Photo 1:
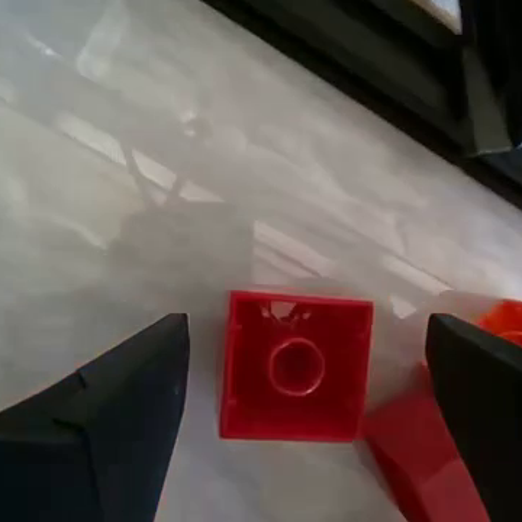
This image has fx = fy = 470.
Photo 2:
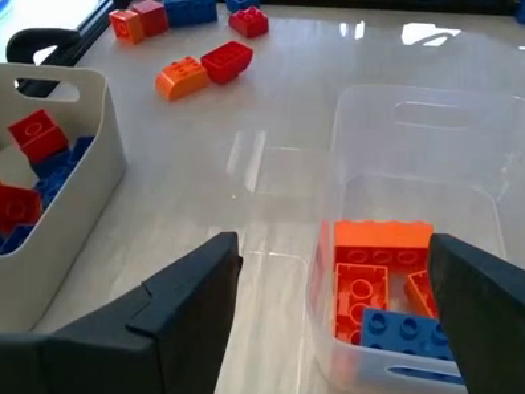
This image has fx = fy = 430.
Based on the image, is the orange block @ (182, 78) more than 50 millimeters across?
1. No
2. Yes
1
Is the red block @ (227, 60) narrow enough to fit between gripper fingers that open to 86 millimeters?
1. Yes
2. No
1
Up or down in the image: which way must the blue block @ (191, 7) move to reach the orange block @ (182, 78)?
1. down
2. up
1
